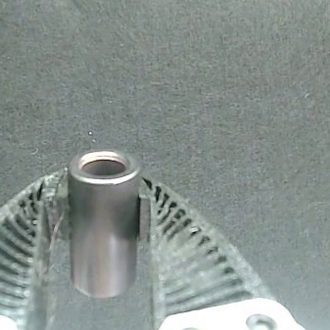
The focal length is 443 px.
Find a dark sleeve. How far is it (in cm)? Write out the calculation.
Location: (104, 230)
Edge pixels: (102, 298), (104, 151)
Size in pixels = sqrt((104 - 102)^2 + (298 - 151)^2) = 147 px
True size ≈ 4.2 cm
Depth = focal length * true size / size in pixels = 443 * 4.2 / 147 = 12.7 cm
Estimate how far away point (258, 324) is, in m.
0.080
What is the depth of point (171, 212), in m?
0.115
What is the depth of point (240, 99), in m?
0.272
